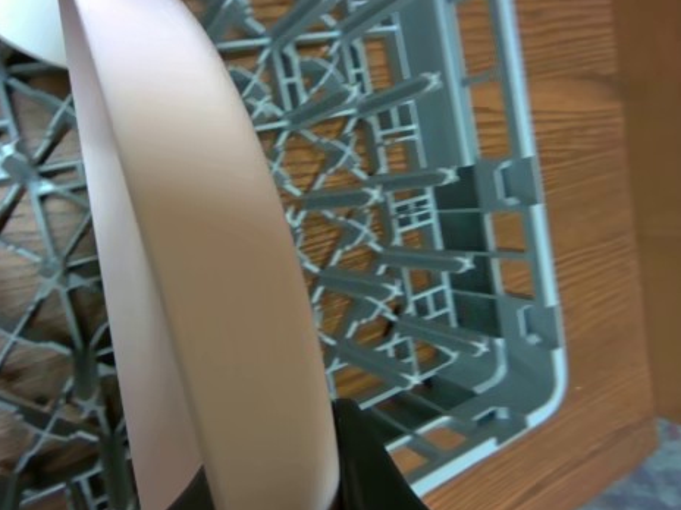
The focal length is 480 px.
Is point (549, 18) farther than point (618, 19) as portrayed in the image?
No

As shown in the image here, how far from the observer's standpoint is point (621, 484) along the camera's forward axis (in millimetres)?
65

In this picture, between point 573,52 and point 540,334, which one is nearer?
point 540,334

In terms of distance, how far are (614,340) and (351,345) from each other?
333 mm

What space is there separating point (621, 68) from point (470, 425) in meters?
0.403

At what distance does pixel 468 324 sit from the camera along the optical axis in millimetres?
373

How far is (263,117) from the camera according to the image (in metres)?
0.296

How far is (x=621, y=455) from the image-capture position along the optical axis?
1.746 feet

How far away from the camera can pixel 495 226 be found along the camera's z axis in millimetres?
332

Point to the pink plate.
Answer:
(200, 283)

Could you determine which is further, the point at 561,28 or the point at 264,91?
the point at 561,28

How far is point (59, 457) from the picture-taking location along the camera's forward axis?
7.7 centimetres

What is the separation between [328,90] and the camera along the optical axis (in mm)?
315

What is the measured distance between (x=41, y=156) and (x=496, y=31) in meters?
0.264

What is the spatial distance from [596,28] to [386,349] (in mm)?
380

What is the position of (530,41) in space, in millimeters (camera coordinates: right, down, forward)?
(168, -191, 437)

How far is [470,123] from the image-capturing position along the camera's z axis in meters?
0.324

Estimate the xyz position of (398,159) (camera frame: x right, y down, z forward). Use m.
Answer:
(0.042, -0.071, 0.358)
